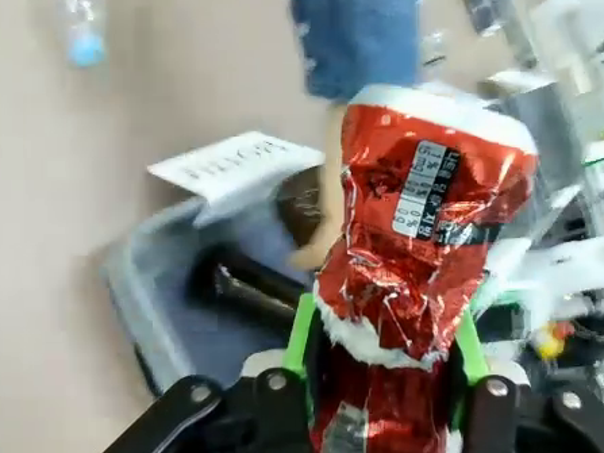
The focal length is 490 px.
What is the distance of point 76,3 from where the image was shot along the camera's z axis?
36.3cm

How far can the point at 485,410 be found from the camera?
9.8 centimetres

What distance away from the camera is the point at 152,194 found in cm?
43.6

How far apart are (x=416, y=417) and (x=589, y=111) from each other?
2431 millimetres

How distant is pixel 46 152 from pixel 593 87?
2.609 meters

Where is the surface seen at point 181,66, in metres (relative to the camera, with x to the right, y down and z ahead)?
(-0.126, -0.163, 0.479)

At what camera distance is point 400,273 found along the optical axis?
0.112 m

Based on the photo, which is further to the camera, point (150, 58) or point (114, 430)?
point (150, 58)

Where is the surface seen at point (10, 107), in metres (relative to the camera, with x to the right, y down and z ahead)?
(-0.251, -0.098, 0.360)

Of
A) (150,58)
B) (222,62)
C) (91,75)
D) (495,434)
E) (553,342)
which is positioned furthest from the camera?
(553,342)

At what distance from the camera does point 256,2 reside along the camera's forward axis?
22.03 inches

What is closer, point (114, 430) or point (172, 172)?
point (114, 430)

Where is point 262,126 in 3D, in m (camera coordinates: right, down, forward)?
(-0.044, -0.110, 0.532)

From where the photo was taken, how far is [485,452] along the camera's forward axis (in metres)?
0.087

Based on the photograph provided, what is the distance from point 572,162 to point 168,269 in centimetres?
91.7

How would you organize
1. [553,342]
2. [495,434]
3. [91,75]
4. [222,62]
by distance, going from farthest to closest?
[553,342]
[222,62]
[91,75]
[495,434]

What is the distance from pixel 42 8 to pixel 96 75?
8.8 cm

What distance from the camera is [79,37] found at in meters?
0.370

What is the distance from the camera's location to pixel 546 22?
1.871 m

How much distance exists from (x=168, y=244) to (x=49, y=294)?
10.9 centimetres

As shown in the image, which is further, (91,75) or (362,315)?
(91,75)

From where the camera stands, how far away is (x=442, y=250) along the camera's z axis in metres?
0.108

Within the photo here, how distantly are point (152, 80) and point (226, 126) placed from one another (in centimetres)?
9.3
